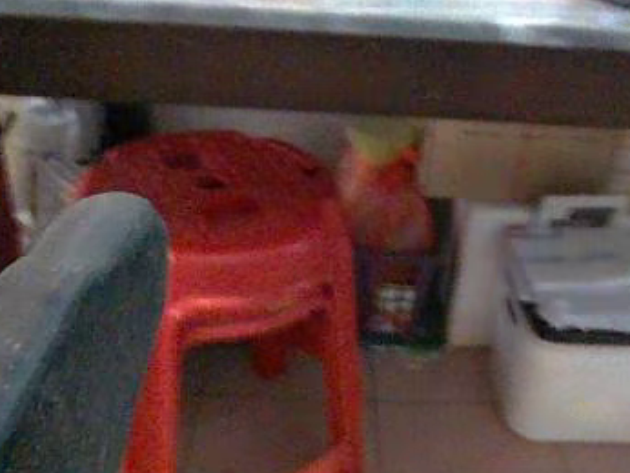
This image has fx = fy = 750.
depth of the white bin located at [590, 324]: 39.4 inches
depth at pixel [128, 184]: 33.3 inches
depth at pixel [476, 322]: 50.5 inches
